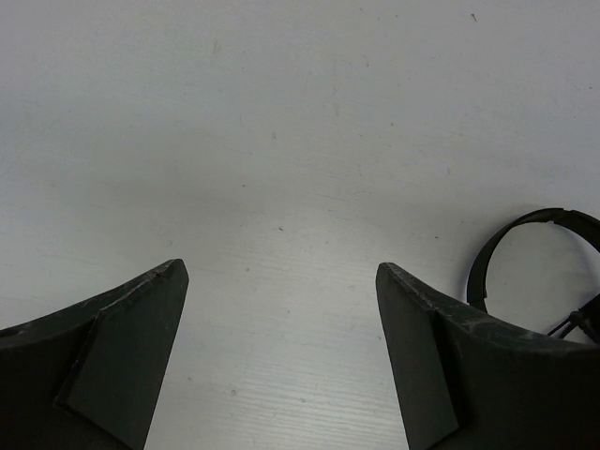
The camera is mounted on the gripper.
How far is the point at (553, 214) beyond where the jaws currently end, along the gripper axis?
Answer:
5.9 in
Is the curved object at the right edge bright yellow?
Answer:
No, it's black.
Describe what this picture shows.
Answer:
Two dark gripper fingers reach in over a pale, lightly speckled surface, with a black curved band-like object at the right edge.
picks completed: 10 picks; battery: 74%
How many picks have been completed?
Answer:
10 picks have been completed.
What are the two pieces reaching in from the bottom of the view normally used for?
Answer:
Gripping and holding objects
